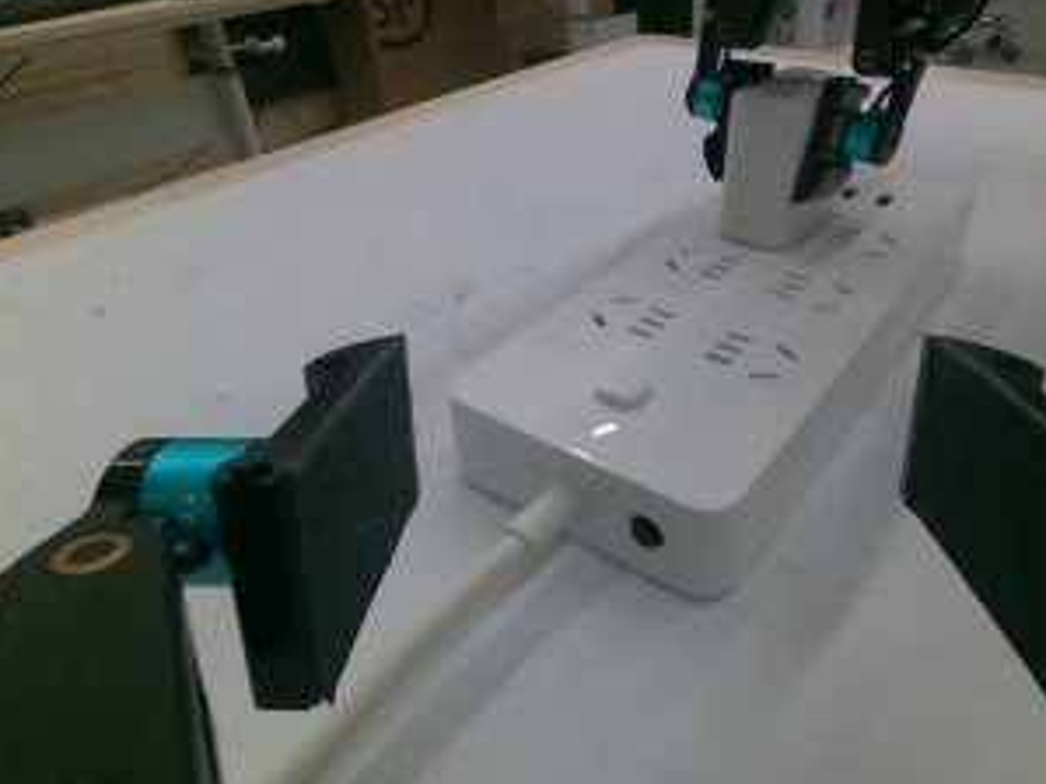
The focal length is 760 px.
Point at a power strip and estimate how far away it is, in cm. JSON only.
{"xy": [673, 393], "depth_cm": 19.8}
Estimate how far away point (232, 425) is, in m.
0.245
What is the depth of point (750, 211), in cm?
26.0
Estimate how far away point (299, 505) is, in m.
0.073
